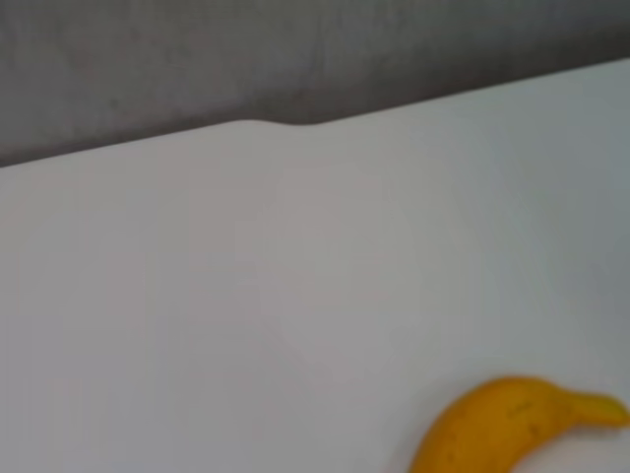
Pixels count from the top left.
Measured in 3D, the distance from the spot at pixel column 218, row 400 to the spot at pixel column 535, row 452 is 14 cm.
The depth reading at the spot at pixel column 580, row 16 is 43 cm.
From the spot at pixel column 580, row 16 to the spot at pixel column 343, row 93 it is 18 cm.
